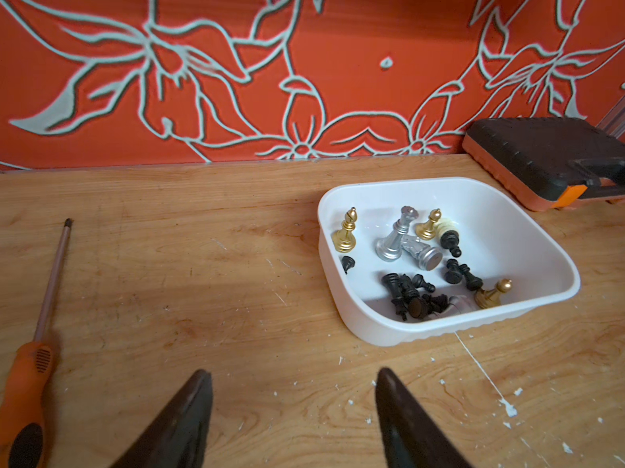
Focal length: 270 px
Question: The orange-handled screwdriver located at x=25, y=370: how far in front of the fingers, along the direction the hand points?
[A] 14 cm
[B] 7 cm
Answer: B

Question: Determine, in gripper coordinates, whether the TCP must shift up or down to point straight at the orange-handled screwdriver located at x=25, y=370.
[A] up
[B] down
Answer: B

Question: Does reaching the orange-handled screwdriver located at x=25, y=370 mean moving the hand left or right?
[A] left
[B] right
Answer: A

